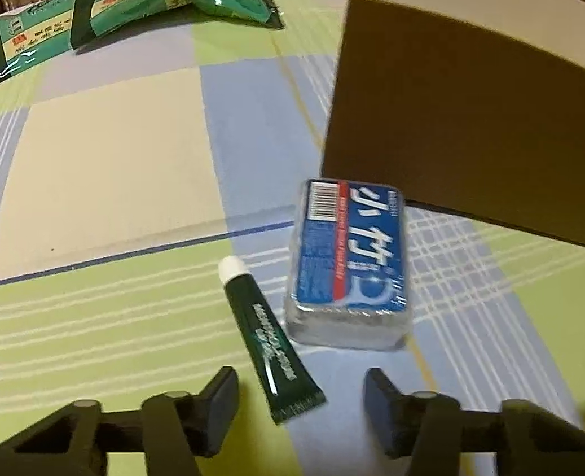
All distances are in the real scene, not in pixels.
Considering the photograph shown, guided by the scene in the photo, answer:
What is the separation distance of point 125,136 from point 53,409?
183 mm

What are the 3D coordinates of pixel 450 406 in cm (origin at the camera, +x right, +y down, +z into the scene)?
(3.9, 4.1, 9.2)

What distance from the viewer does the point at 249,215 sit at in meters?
0.234

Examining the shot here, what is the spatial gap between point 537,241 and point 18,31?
0.507 meters

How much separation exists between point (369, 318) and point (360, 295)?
1.1 centimetres

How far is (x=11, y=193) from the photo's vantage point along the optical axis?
23.3 cm

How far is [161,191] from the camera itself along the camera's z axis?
241mm

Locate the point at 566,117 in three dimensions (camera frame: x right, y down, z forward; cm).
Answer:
(13.6, -6.3, 17.2)

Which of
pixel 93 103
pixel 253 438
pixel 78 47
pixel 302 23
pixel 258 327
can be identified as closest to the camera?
pixel 253 438

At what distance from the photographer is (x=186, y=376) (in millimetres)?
176

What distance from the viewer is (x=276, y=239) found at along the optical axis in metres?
0.226

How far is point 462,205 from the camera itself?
240 mm

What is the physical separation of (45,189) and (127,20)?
0.670 ft

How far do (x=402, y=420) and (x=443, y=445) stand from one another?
0.026m

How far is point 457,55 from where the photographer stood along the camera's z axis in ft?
0.545

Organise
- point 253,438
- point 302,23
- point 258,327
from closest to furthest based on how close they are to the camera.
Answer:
point 253,438
point 258,327
point 302,23

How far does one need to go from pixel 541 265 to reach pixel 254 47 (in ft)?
0.955

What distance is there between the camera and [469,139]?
20.2 centimetres

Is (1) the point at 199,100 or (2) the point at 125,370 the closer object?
(2) the point at 125,370

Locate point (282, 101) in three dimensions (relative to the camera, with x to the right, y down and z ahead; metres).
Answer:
(-0.008, -0.100, 0.300)

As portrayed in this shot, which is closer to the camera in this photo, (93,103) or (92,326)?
(92,326)

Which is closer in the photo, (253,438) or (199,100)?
(253,438)

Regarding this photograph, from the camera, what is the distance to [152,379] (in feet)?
0.571
